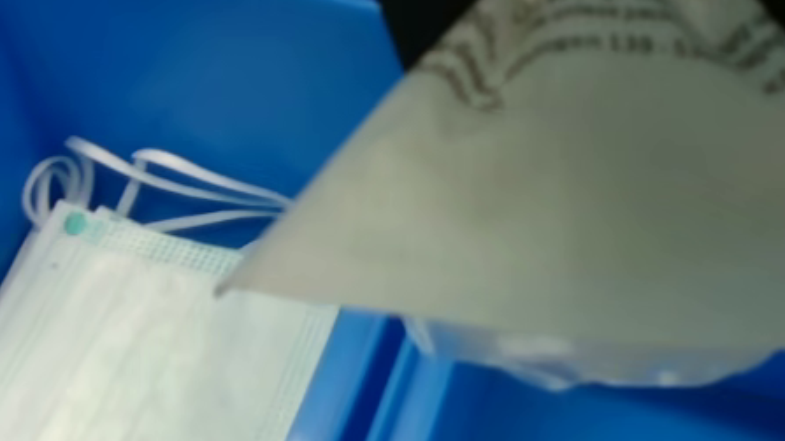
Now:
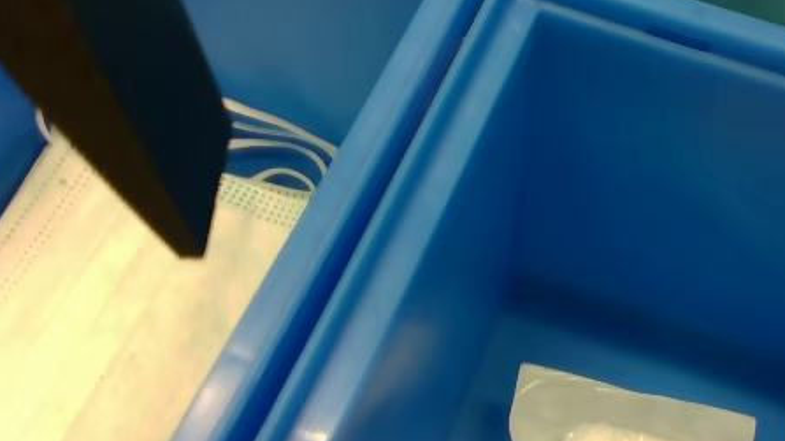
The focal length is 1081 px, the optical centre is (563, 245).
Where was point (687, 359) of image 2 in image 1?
[678, 401]
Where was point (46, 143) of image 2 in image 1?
[31, 225]
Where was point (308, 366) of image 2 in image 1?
out of view
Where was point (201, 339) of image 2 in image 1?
[208, 417]
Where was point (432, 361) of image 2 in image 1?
[456, 430]
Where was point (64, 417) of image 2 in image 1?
out of view
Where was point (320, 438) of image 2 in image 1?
out of view
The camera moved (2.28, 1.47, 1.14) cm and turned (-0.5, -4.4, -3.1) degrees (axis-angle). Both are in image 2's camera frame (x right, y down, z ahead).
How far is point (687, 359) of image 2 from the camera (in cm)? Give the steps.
Same point in image 1: (678, 401)
Lens distortion: small
Without the rotation = (678, 401) rotated by (0.5, 4.4, 3.1) degrees = (754, 401)
Parallax in x = 754 - 687 = 67 px
Pixels from centre = 754 - 563 = 191 px
Depth = (focal length * move right - pixels from centre * move ahead) / parallax = (1081 * 2.28 - 191 * 1.14) / 67 = (2464.68 - 217.74) / 67 = 2246.94 / 67 = 33.5 cm
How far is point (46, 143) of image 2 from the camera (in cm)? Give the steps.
Same point in image 1: (31, 225)
Lens distortion: small
Without the rotation = (31, 225) rotated by (0.5, 4.4, 3.1) degrees = (132, 191)
Parallax in x = 132 - 46 = 86 px
Pixels from centre = 132 - 563 = -431 px
Depth = (focal length * move right - pixels from centre * move ahead) / parallax = (1081 * 2.28 - (-431) * 1.14) / 86 = (2464.68 - (-491.34)) / 86 = 2956.02 / 86 = 34.4 cm
